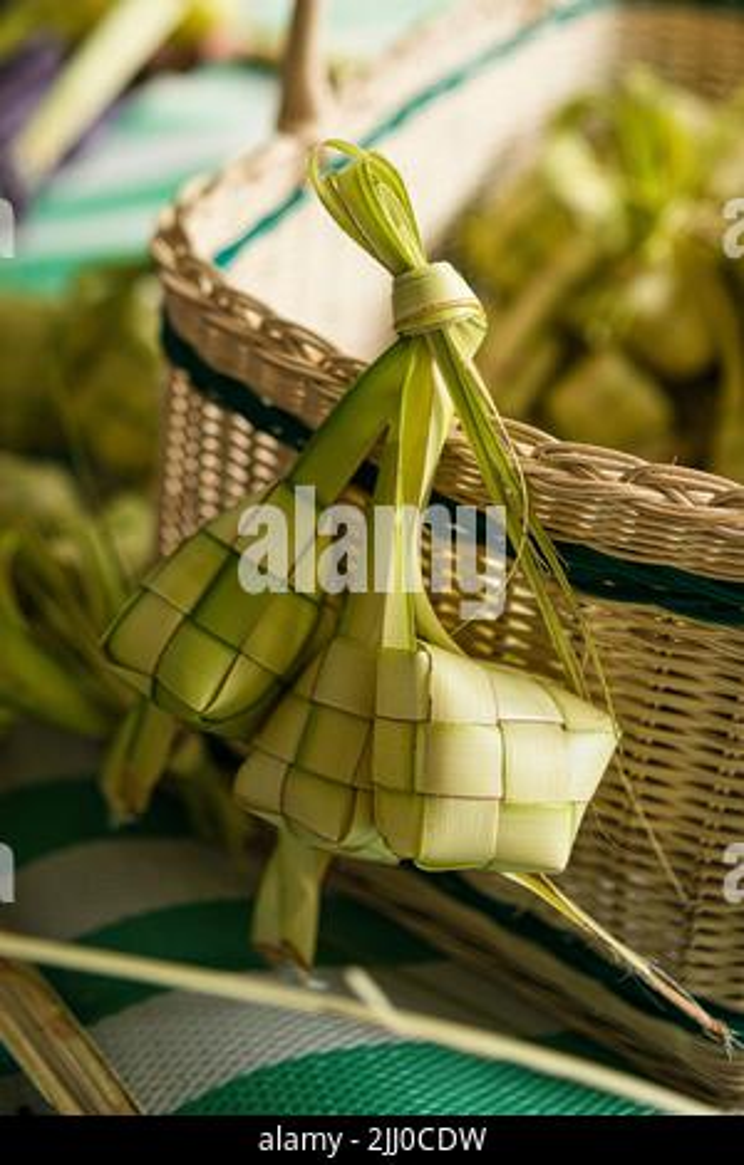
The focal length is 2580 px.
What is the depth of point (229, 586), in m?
0.747
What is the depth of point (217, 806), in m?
0.902
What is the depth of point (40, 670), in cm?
92.1
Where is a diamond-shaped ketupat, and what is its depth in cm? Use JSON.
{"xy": [430, 759], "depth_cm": 70.4}
